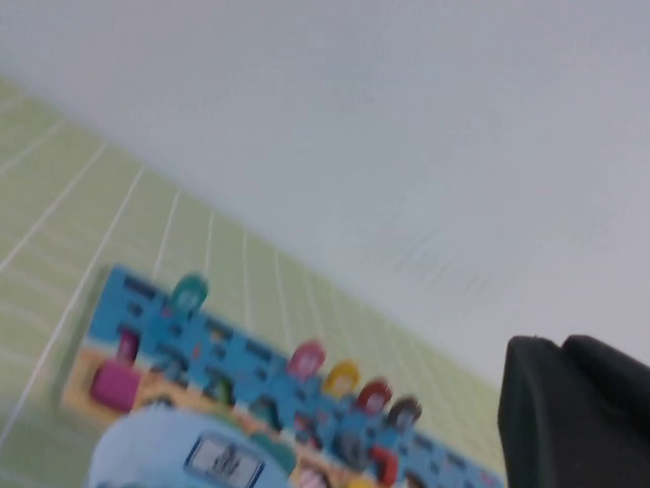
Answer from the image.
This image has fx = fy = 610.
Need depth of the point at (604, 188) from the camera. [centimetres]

Roughly 76.4 cm.

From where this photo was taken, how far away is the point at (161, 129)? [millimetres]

Roughly 693 mm.

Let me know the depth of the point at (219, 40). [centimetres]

Roughly 64.5 cm.

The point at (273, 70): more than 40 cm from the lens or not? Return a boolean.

True

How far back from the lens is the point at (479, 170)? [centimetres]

Roughly 73.9 cm.

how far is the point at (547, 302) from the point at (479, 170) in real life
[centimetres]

Roughly 22.5 cm.

